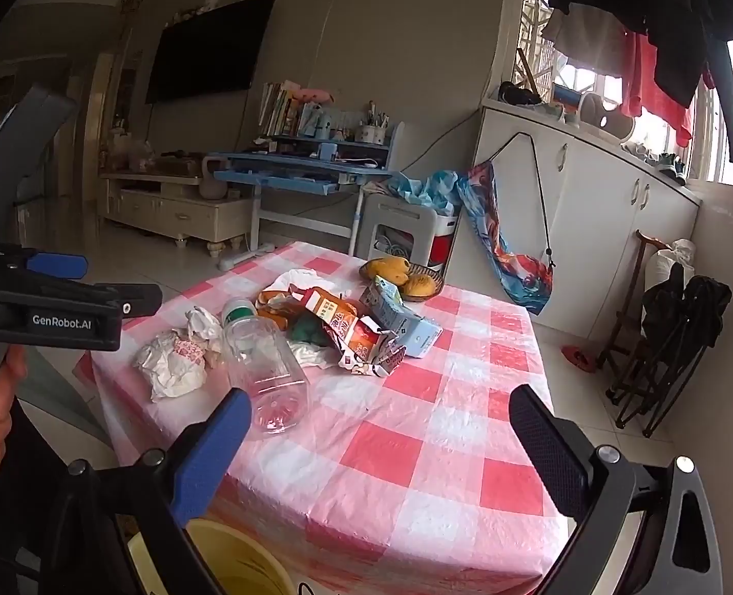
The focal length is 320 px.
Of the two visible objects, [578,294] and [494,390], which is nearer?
[494,390]

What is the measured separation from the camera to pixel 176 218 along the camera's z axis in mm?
1581

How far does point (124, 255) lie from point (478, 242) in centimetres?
194.0

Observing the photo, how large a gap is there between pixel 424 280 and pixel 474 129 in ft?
3.91

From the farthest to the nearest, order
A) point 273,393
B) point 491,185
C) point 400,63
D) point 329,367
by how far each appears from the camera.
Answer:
point 400,63
point 491,185
point 329,367
point 273,393

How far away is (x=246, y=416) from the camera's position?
0.10 m

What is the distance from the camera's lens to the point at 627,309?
1.09 meters

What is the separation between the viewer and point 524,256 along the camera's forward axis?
1212 mm

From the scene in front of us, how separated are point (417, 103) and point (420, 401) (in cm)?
150.9

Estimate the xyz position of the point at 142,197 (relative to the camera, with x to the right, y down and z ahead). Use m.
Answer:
(-1.503, -0.673, 1.641)

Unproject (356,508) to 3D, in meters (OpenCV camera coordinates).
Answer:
(-0.009, 0.146, 0.183)

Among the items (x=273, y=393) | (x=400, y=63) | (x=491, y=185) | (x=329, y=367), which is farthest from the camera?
(x=400, y=63)

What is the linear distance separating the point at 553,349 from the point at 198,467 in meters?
1.57

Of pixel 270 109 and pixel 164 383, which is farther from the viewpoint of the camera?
pixel 270 109

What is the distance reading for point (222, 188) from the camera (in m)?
1.53

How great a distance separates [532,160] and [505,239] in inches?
14.36

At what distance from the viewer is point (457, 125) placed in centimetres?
132.7

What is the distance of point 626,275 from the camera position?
1.10 m

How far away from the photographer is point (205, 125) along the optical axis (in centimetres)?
173.3

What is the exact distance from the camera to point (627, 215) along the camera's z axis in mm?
1013

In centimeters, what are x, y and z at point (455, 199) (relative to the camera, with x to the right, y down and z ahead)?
(36.9, -41.0, 123.6)

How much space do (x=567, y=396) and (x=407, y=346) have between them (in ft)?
3.43

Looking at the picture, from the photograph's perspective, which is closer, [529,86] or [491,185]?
[491,185]
